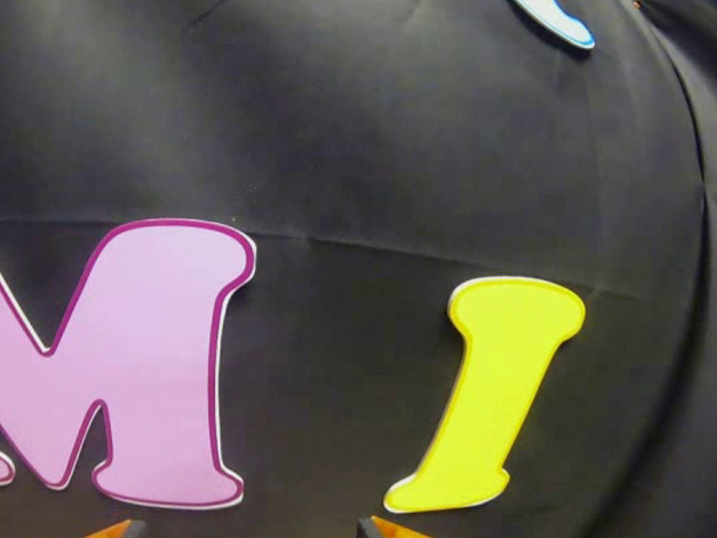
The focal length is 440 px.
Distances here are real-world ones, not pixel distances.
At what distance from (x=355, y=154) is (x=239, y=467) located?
314mm

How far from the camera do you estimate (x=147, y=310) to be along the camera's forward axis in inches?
11.29

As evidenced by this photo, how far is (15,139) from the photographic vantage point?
0.246 meters

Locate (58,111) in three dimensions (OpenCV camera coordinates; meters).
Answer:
(-0.217, -0.156, 0.256)

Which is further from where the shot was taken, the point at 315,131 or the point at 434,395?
the point at 434,395

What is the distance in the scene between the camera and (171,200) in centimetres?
28.7

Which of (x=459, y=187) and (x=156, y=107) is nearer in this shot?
(x=156, y=107)

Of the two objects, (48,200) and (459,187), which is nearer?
(48,200)

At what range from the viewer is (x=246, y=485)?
333 mm

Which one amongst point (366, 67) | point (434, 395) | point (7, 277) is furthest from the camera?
point (434, 395)

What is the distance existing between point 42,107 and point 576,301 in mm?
509

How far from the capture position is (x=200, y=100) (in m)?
0.289

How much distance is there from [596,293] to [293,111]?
34.5 cm

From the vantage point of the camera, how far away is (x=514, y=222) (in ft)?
1.201

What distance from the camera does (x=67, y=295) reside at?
269mm

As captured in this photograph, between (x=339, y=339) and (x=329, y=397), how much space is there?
0.057m

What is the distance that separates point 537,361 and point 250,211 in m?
0.302

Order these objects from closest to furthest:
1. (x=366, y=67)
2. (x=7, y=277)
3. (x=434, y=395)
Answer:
1. (x=7, y=277)
2. (x=366, y=67)
3. (x=434, y=395)

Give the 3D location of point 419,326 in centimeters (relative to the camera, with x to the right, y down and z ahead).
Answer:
(5.1, 5.1, 34.9)

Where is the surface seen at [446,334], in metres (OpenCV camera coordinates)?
(0.076, 0.059, 0.356)

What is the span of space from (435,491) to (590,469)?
24.6 cm

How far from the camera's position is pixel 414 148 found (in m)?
0.336

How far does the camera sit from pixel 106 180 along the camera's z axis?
0.893 ft
